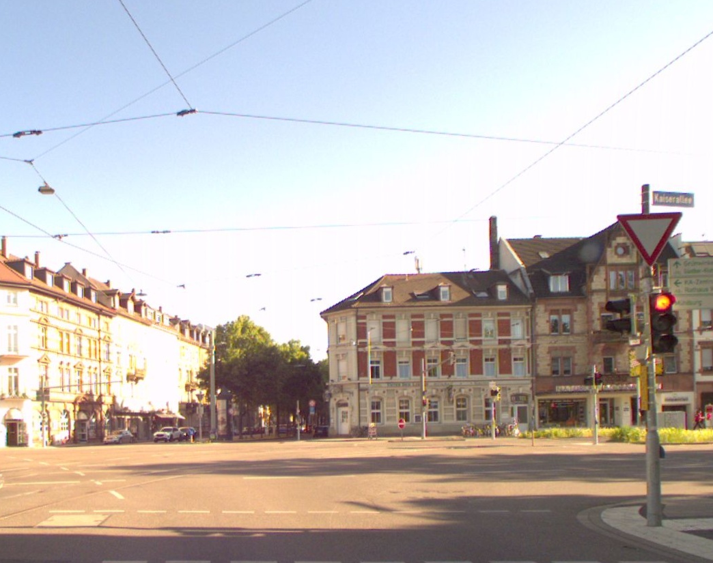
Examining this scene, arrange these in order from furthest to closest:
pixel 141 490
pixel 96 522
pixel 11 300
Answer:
1. pixel 11 300
2. pixel 141 490
3. pixel 96 522

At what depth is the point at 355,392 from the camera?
58416mm

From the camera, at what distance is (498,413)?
61058mm

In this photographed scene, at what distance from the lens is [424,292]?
207 feet

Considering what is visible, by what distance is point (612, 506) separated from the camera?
11.6 m

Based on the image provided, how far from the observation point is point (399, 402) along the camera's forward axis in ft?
195

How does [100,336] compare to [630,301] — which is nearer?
[630,301]

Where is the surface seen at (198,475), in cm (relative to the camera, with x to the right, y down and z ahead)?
(-408, 490, 1639)

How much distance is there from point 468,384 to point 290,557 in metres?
55.0

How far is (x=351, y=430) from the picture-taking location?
58.0 meters

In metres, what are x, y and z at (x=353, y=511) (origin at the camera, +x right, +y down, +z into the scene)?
(-0.05, 3.64, 10.57)

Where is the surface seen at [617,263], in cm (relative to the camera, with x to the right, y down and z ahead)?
(2112, -84, 6493)

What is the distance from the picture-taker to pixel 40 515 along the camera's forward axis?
8935 millimetres

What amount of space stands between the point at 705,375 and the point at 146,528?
65436 mm

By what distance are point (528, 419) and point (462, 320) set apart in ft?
33.8

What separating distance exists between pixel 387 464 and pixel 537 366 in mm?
43897

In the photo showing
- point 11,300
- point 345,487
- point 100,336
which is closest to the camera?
point 345,487

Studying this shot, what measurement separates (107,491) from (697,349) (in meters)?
62.7

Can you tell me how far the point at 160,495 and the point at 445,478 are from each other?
284 inches

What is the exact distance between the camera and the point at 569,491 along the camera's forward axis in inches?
545

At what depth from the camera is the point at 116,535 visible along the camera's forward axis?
25.0 ft

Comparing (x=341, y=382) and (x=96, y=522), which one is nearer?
(x=96, y=522)

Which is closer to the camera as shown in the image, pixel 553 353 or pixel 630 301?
pixel 630 301
